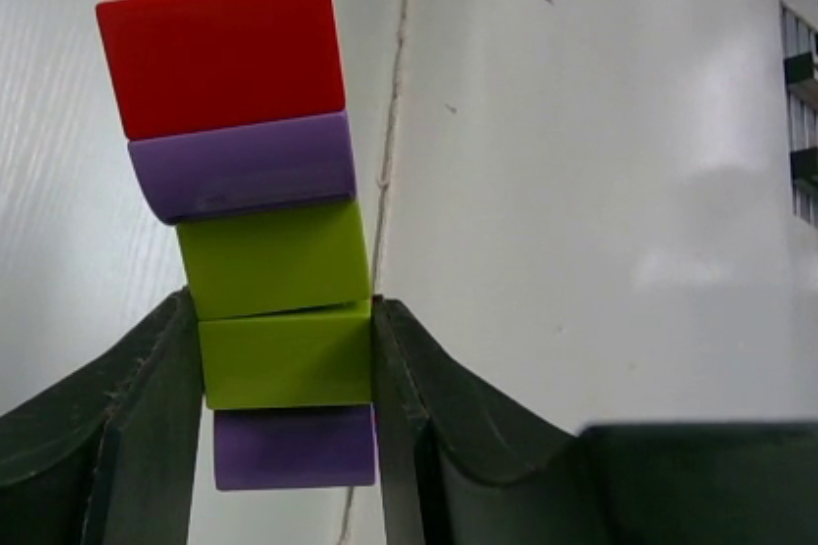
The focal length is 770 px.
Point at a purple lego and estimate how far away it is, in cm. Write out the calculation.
Location: (297, 161)
Edge pixels: (141, 184), (351, 155)
Apparent size = √((351 − 141)² + (184 − 155)²) = 212 px
True size ≈ 3.1 cm
Distance = focal length × true size / apparent size = 770 × 3.1 / 212 = 11.3 cm
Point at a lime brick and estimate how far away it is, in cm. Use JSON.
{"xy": [305, 357], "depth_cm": 13.8}
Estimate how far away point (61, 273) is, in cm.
31.6
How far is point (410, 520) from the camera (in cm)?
8.6
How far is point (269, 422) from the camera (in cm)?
14.6
